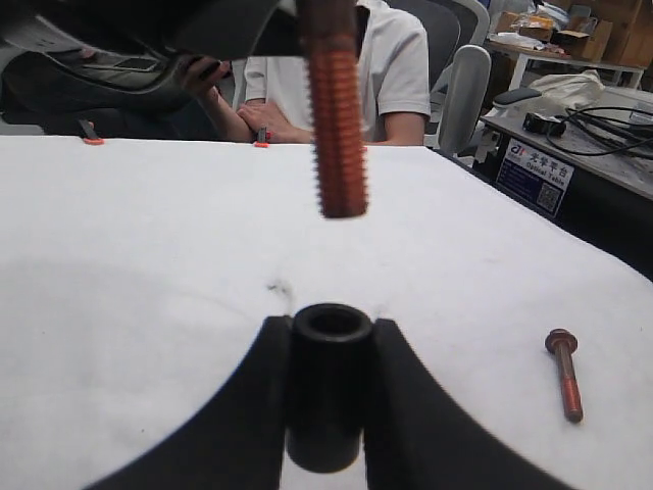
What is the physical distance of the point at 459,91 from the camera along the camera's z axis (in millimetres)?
1015

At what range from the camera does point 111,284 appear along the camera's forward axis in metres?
0.339

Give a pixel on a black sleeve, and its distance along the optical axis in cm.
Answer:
[327, 383], 9.9 cm

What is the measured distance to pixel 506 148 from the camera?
71.8cm

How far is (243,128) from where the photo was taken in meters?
1.014

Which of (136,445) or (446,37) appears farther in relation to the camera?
(446,37)

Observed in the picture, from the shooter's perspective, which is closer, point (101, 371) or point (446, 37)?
point (101, 371)

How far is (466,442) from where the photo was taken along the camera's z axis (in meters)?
0.070

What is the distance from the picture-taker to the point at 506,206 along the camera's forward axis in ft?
1.941

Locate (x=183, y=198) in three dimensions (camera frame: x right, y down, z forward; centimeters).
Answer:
(-14.6, -2.2, 47.8)

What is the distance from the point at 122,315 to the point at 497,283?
294 millimetres

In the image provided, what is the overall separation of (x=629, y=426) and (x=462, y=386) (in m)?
0.099

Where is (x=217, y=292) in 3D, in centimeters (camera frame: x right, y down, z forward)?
(-8.2, 5.0, 35.0)

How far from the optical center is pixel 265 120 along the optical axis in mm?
1020

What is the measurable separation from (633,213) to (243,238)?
0.422 metres

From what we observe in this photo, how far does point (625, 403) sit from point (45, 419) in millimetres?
330

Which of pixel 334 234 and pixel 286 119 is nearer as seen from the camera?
pixel 334 234

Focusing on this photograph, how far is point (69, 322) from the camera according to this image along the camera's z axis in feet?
0.986
